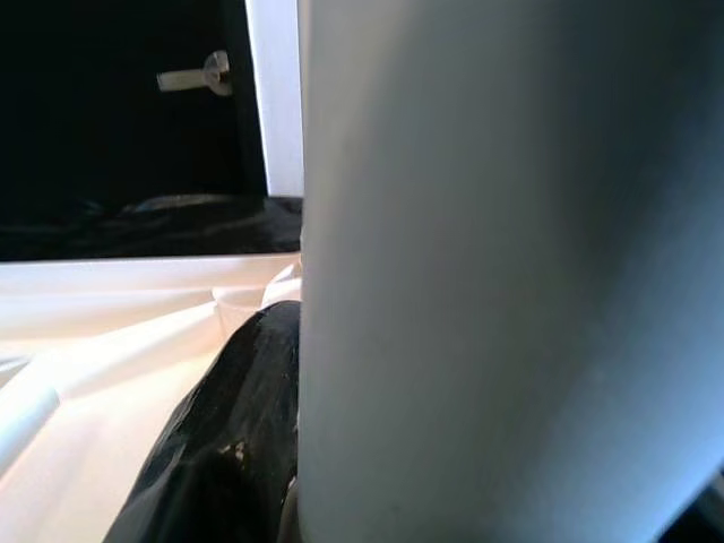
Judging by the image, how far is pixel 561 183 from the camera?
0.189 ft

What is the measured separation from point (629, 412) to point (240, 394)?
0.169 ft

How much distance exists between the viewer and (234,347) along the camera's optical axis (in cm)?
7.5

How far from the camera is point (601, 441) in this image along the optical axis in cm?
5.9

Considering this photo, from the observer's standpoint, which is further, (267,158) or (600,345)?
(267,158)

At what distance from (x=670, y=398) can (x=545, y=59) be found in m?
0.05

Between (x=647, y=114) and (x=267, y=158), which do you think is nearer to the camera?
(x=647, y=114)

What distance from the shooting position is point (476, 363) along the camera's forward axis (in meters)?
0.06

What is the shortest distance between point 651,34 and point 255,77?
25.57 inches

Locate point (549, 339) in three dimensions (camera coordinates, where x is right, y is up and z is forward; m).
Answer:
(0.025, -0.010, 0.061)

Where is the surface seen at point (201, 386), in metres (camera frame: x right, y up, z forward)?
(-0.024, -0.018, 0.067)

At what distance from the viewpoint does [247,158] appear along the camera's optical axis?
667 mm

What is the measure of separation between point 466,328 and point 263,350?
31 mm

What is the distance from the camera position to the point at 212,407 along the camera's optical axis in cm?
6.0

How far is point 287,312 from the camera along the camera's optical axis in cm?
8.4

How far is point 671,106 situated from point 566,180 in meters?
0.01

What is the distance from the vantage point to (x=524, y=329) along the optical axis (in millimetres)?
62

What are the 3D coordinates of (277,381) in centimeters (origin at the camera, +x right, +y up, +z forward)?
(-1.3, -1.7, 6.7)

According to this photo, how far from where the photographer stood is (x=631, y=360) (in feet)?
0.19

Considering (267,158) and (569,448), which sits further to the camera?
(267,158)
